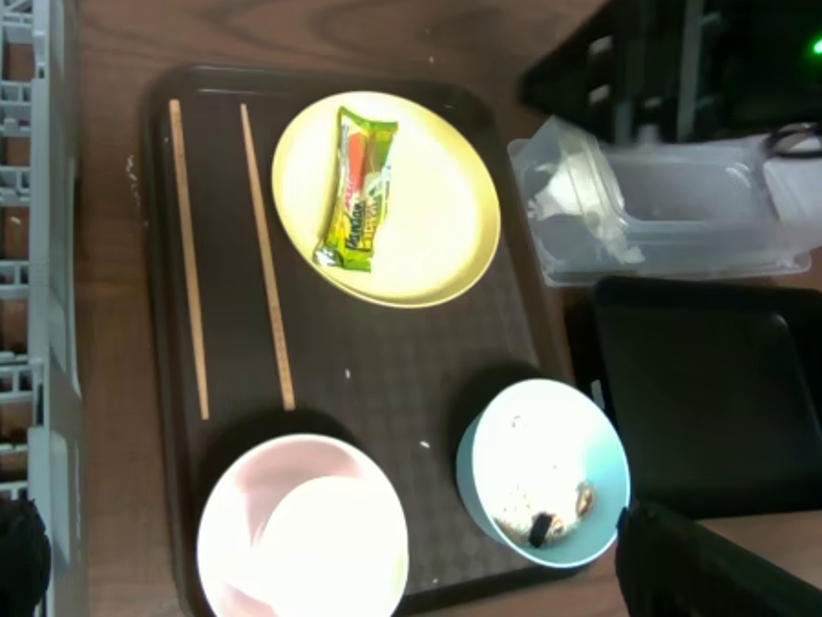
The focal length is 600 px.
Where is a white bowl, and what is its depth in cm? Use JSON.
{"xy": [293, 471], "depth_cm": 35.0}
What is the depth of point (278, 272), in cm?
42.3
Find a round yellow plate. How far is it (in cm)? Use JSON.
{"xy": [439, 232], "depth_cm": 47.0}
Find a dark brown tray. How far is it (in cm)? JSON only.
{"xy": [399, 369], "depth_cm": 42.5}
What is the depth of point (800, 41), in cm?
22.6
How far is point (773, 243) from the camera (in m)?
0.524
